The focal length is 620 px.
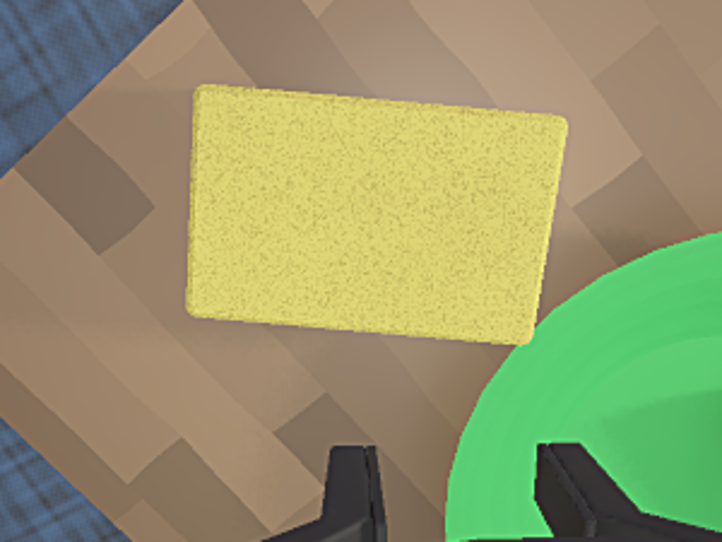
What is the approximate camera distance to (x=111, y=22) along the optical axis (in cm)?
20.0

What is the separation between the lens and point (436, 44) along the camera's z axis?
0.669 ft

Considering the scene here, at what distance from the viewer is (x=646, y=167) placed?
8.50 inches

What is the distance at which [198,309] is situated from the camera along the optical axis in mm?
188

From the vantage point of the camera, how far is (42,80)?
20.4 centimetres

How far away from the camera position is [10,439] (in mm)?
236

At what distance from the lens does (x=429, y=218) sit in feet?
0.60

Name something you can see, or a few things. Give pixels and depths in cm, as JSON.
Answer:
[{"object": "sponge", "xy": [369, 213], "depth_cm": 18.3}, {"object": "plate", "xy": [713, 348], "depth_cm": 22.9}]

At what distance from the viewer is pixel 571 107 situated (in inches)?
8.27
